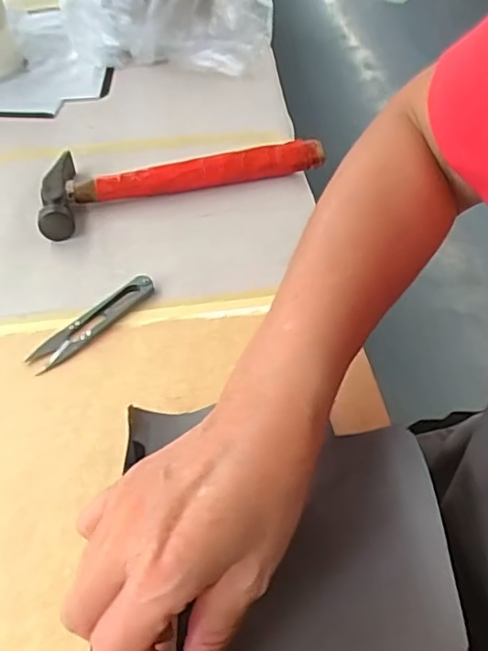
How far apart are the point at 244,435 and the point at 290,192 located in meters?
0.309

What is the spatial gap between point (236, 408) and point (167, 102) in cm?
46.2

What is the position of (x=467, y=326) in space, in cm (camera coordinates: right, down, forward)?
(50.9, 0.3, 133.3)

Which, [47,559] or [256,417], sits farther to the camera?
[47,559]

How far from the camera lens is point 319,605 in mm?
287

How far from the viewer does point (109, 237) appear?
1.530ft

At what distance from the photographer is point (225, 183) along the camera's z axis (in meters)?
0.508

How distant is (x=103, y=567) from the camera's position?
24.0 cm

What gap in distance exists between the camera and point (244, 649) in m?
0.274

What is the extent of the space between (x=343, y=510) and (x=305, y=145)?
32.7 centimetres

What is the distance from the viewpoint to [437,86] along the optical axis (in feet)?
1.082

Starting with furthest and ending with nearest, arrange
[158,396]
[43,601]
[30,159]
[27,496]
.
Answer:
1. [30,159]
2. [158,396]
3. [27,496]
4. [43,601]

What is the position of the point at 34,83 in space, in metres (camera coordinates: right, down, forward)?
(-0.235, -0.271, 0.647)

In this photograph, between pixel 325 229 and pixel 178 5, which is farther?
pixel 178 5

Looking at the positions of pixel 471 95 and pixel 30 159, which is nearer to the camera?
pixel 471 95

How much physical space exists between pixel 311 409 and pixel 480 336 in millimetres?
1195

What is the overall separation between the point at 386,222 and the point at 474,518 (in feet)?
0.590

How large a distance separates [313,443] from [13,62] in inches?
23.60

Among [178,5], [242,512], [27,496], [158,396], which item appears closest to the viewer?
[242,512]

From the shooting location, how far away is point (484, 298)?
132.8 cm

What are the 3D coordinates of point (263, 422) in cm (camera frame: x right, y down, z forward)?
(0.8, 4.3, 25.4)

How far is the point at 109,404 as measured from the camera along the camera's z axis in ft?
1.186

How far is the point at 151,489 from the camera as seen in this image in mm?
245
